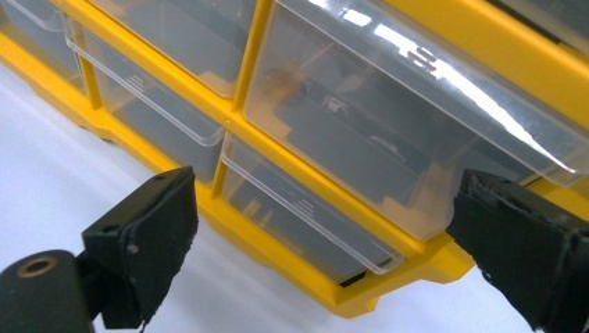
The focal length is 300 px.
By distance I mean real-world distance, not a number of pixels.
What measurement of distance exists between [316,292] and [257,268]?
50mm

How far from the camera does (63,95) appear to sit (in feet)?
0.789

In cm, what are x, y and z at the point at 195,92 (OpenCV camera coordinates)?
(-5.3, -4.0, 16.2)

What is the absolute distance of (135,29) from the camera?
0.163m

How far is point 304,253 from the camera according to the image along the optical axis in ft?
0.710

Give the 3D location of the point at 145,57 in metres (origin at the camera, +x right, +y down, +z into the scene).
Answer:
(-0.081, -0.059, 0.164)

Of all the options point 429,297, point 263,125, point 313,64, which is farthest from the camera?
point 429,297

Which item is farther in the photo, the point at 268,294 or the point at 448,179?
the point at 268,294

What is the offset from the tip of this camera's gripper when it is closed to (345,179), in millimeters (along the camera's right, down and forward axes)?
(16, 0, 36)

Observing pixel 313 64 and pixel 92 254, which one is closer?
pixel 92 254

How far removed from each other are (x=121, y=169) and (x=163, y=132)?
65 millimetres

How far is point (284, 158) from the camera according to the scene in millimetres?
159

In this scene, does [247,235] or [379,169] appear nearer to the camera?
[379,169]

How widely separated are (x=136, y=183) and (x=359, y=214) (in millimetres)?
185

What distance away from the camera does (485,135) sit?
9.1 centimetres

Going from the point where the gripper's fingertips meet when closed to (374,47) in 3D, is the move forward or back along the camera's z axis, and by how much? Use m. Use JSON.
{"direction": "back", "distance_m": 0.020}

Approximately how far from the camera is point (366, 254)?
166mm

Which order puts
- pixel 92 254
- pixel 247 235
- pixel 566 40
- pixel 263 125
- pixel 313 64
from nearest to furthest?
pixel 92 254, pixel 566 40, pixel 313 64, pixel 263 125, pixel 247 235

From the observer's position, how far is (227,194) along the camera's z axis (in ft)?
0.730

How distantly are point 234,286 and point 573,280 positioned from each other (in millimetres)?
206

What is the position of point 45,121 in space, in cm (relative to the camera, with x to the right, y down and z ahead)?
(-20.7, -3.7, 24.9)

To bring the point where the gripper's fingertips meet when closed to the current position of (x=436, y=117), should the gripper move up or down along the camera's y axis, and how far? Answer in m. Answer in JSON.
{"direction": "up", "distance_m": 0.024}

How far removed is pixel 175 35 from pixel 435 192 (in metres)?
0.143

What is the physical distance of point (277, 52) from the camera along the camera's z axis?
12.5cm

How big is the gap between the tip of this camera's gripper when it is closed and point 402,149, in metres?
0.040

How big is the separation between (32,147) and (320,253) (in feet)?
0.772

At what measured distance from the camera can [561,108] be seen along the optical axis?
0.085m
